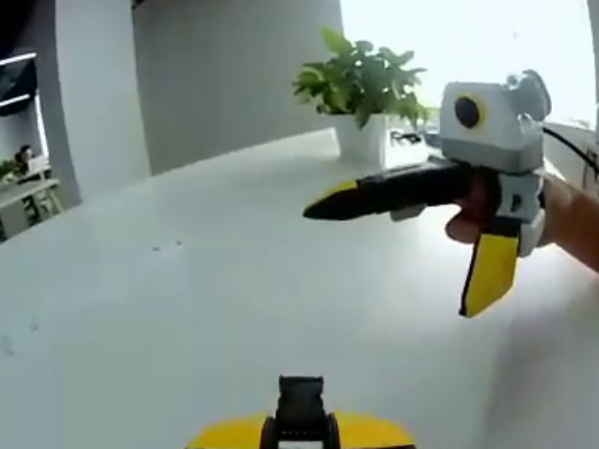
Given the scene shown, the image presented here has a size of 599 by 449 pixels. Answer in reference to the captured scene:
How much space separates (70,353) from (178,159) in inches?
134.27

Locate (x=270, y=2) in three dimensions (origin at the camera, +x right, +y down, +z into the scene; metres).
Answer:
(-0.218, -1.815, 2.267)

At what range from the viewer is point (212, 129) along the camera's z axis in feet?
9.888

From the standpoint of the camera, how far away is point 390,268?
0.346 meters

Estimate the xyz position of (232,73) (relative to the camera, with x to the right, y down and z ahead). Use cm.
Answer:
(-57.1, -133.8, 267.8)

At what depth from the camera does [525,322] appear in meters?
0.236

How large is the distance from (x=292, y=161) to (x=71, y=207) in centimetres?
197.6

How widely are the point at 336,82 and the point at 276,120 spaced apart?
1874 millimetres

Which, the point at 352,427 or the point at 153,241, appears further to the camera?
the point at 153,241

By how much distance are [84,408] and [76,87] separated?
7.437 feet

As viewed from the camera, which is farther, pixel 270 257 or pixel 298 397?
pixel 270 257

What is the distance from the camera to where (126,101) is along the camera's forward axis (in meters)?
2.051

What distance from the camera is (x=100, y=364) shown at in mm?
231

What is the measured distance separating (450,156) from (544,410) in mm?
207

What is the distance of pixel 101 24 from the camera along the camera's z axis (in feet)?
5.600

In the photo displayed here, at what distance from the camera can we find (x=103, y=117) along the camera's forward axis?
1930 mm

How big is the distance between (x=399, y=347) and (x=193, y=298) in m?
0.206

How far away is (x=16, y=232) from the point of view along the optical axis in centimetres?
259.1

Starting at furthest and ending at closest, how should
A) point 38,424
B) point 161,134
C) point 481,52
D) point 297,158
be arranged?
point 161,134 > point 481,52 > point 297,158 > point 38,424

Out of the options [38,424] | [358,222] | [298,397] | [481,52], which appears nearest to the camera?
[298,397]

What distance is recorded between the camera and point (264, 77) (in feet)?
8.376

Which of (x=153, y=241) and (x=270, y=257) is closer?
(x=270, y=257)

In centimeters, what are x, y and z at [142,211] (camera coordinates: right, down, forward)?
(-32.4, -3.2, 63.9)
